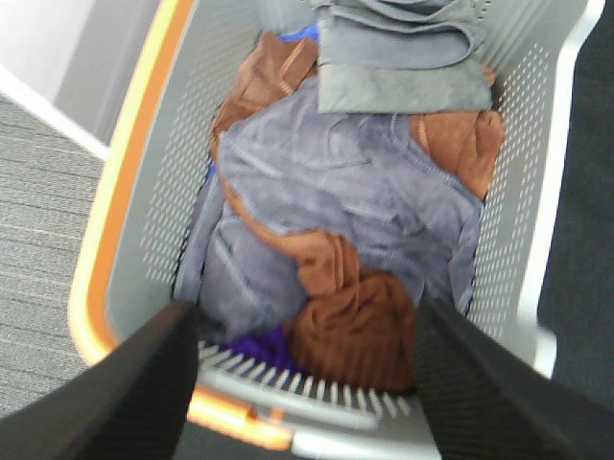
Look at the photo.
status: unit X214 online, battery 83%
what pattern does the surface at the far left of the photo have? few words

thin parallel stripes

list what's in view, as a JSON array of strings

["basket", "folded grey cloth", "grey-purple cloth", "brown cloth", "blue-purple cloth", "two blurry dark gripper fingers"]

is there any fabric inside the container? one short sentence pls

Yes, there are several pieces of cloth in it.

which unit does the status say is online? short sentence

Unit X214 is online.

How much distance separates the camera from the point @ column 336, row 192? A rough figure will do.

42 cm

